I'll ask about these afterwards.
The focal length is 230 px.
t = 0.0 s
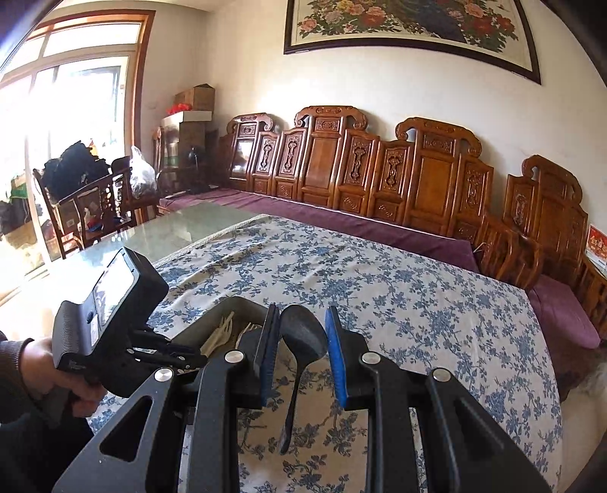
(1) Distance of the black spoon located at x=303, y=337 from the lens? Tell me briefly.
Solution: 0.103 m from the camera.
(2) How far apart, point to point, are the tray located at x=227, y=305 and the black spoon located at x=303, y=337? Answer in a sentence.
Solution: The distance is about 0.280 m.
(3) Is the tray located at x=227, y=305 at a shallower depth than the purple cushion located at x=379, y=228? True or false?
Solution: True
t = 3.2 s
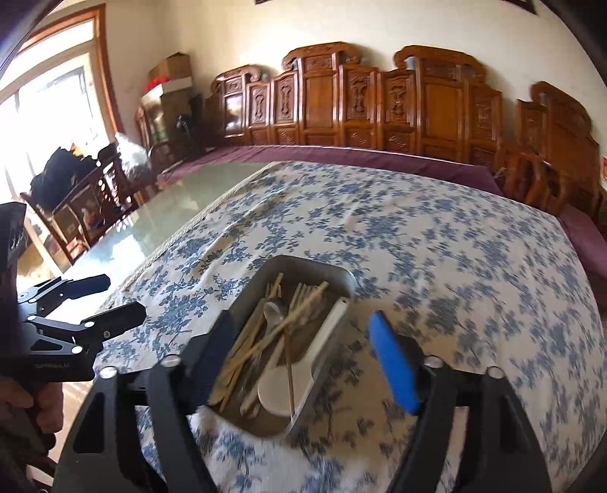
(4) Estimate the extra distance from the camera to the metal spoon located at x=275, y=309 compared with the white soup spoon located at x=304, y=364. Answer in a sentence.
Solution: I'd say 0.054 m.
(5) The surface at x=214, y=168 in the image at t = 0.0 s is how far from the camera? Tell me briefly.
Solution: Looks like 1.910 m.
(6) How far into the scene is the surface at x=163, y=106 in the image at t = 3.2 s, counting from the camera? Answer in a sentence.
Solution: I'd estimate 1.330 m.
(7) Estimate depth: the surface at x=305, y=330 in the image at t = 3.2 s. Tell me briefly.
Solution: Estimated at 0.275 m.
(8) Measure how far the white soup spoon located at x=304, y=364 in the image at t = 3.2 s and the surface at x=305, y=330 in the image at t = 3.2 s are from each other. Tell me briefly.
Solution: Straight line: 0.050 m.
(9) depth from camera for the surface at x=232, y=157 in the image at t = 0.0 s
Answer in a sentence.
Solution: It's roughly 1.794 m from the lens.
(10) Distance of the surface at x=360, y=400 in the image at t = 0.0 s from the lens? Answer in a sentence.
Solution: It's 0.063 m away.
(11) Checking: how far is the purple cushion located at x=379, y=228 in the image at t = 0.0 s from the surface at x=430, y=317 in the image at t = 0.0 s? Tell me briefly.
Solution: About 0.796 m, straight-line.
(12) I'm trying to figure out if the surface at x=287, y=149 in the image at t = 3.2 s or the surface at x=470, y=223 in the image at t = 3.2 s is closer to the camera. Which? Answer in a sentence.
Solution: I'd say the surface at x=470, y=223 in the image at t = 3.2 s.
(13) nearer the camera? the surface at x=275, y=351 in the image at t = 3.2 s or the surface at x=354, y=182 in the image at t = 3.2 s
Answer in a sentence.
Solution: The closer one is the surface at x=275, y=351 in the image at t = 3.2 s.
